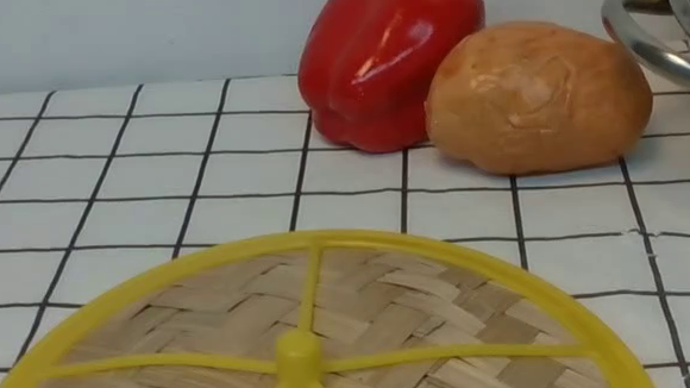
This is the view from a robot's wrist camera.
estimated depth of point <395, 111>	467mm
point <533, 226> observed depth	436mm
the pepper camera depth	460mm
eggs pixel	Eggs not visible
